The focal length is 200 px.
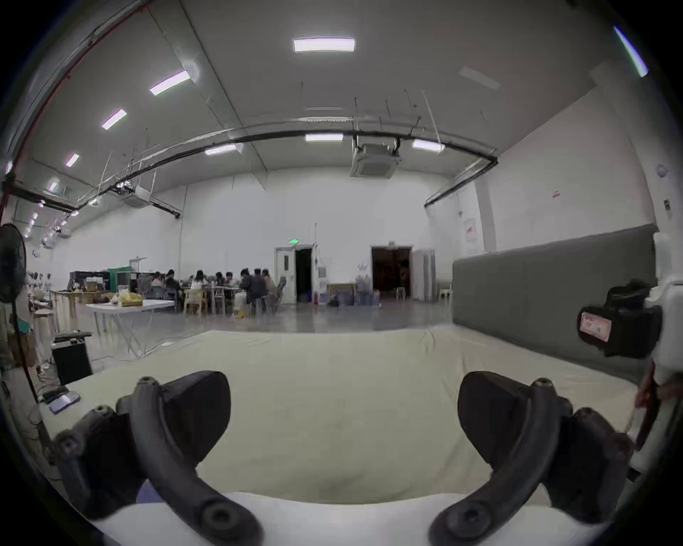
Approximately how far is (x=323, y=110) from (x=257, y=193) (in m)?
4.258

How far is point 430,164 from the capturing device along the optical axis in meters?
6.973

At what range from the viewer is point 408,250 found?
25.435 feet

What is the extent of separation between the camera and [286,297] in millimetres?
7183

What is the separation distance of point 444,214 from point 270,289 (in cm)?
747.9

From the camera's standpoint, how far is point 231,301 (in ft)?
16.507

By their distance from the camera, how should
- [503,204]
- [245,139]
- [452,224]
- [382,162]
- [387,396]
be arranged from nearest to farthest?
[387,396], [245,139], [382,162], [503,204], [452,224]

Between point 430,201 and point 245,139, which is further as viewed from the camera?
point 430,201

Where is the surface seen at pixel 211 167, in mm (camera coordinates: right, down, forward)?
(-5139, -4165, 6188)

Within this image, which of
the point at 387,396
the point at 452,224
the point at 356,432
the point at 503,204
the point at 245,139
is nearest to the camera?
the point at 356,432

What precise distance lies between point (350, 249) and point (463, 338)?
648.8 centimetres

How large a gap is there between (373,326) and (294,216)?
5.256 m

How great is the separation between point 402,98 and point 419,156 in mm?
3082

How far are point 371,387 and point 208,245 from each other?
841.0 centimetres

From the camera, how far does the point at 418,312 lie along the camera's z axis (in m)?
4.946

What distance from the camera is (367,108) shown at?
418.8cm

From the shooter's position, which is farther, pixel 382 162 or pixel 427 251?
pixel 427 251

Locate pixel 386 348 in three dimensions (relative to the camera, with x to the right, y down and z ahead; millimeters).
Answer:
(251, 419, 1065)

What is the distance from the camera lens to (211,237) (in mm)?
6918

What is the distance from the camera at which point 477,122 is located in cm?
404.7

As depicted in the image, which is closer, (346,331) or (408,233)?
(346,331)

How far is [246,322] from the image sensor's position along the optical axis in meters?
4.136

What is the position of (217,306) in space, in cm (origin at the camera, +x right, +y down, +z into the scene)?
(-348.5, 92.3, 494.0)
